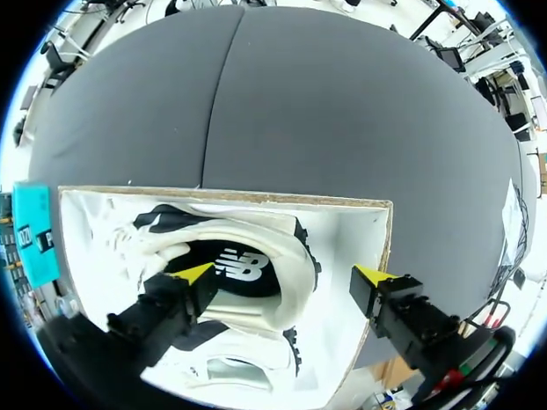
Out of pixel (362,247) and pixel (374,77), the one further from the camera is pixel (374,77).
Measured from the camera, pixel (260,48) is 20 cm away.
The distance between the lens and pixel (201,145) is 21 cm.
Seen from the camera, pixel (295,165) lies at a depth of 21 cm.
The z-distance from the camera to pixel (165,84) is 20 cm.
